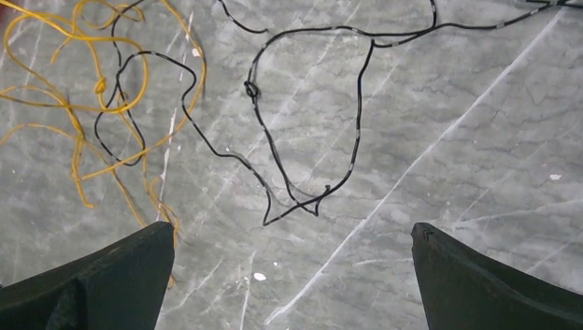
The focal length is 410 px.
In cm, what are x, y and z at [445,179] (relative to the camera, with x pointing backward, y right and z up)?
(-19.9, 7.7, -0.7)

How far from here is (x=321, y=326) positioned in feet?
0.80

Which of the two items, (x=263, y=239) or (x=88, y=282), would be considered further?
(x=263, y=239)

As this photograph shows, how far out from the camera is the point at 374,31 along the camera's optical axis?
20.2cm

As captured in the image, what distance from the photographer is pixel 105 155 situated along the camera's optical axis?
0.29 m

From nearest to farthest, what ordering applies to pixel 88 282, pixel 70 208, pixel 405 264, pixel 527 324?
pixel 527 324, pixel 88 282, pixel 405 264, pixel 70 208

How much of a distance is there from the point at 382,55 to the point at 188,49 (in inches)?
4.67

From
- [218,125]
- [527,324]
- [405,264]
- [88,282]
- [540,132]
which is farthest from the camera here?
[218,125]

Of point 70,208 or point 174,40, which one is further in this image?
point 70,208

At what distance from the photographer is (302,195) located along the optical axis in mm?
233

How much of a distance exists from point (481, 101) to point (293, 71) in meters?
0.10

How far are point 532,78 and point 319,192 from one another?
0.12 meters

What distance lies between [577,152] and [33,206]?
0.38m

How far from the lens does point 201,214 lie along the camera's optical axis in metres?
0.27

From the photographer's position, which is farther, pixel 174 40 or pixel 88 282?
pixel 174 40

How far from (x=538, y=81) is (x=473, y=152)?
0.04 metres

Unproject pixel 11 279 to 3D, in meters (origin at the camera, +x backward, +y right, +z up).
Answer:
(-0.368, -0.252, -0.103)

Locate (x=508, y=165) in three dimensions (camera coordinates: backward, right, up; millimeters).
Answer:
(-186, 102, 0)

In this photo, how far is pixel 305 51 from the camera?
0.22 metres

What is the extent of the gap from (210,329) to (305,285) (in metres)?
0.09

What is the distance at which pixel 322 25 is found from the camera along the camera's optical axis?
213 mm

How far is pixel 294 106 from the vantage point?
0.23 metres

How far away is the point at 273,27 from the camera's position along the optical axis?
8.83 inches
